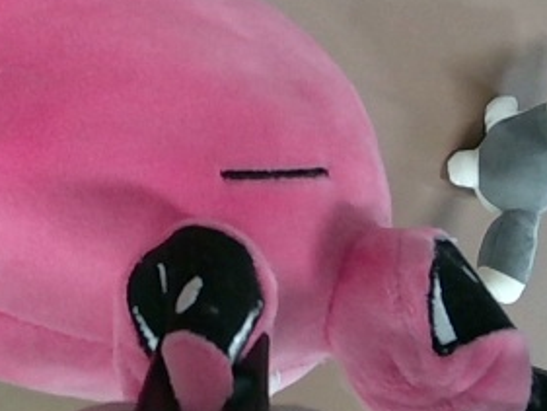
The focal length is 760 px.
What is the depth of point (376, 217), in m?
0.198
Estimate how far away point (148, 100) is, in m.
0.180
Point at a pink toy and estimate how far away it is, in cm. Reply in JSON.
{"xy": [69, 160], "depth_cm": 17.3}
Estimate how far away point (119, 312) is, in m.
0.146
